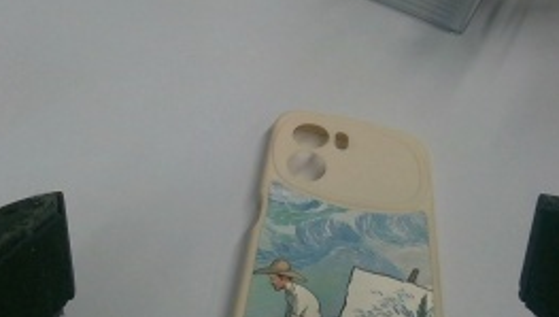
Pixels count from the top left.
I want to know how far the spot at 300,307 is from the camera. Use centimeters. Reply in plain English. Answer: The range from the camera to the spot at 300,307 is 18.0 cm.
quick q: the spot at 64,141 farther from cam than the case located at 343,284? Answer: yes
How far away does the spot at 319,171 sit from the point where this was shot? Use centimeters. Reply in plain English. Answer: The camera's distance to the spot at 319,171 comes out to 23.2 cm.
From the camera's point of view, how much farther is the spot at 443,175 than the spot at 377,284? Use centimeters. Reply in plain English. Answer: Depth-wise, the spot at 443,175 exceeds the spot at 377,284 by 5.9 cm.
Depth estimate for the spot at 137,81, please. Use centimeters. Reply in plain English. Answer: Seen from the camera, the spot at 137,81 lies at a depth of 26.2 cm.
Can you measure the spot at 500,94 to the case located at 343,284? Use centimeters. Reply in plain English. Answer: The straight-line distance between the spot at 500,94 and the case located at 343,284 is 19.1 cm.
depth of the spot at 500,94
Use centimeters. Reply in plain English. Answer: Measured from the camera, the spot at 500,94 is 31.1 cm away.
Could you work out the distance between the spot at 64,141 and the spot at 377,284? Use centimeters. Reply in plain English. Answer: The estimated distance from the spot at 377,284 to the spot at 64,141 is 16.3 cm.
